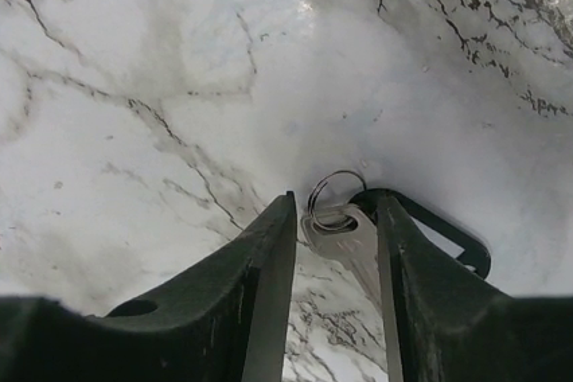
Input: What is the separation between the fingertips and the silver key located at (351,246) (centimetres)? Reply in plain English.
Output: Distance is 2.1cm.
